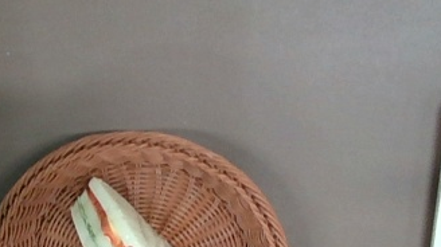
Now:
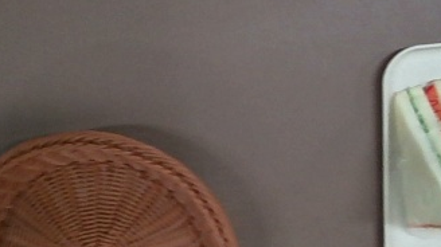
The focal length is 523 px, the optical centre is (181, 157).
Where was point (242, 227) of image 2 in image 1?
[288, 244]
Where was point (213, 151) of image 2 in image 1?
[270, 164]
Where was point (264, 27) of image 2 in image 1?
[338, 46]
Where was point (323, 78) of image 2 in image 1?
[389, 103]
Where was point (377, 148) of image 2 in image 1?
[431, 178]
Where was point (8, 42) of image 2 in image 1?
[74, 30]
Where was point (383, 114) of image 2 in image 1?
out of view
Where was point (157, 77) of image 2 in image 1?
[224, 84]
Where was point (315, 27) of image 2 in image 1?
[388, 52]
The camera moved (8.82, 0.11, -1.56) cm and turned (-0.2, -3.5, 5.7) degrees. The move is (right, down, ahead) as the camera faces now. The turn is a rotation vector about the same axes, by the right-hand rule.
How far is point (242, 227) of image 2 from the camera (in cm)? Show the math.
In image 1: (288, 244)
Lens distortion: small
Corrected for the turn = (288, 244) rotated by (0.2, 3.5, -5.7) degrees = (330, 231)
Shift in x = 330 − 242 = 88 px
Pixels from centre = 330 − 181 = 149 px
Depth = (focal length × move right − pixels from centre × move ahead) / shift = (523 × 8.82 − 149 × (-1.56)) / 88 = (4612.86 − (-232.44)) / 88 = 4845.3 / 88 = 55.1 cm
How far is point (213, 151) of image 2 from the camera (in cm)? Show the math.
In image 1: (270, 164)
Lens distortion: small
Corrected for the turn = (270, 164) rotated by (0.2, 3.5, -5.7) degrees = (303, 152)
Shift in x = 303 − 213 = 90 px
Pixels from centre = 303 − 181 = 122 px
Depth = (focal length × move right − pixels from centre × move ahead) / shift = (523 × 8.82 − 122 × (-1.56)) / 90 = (4612.86 − (-190.32)) / 90 = 4803.18 / 90 = 53.4 cm
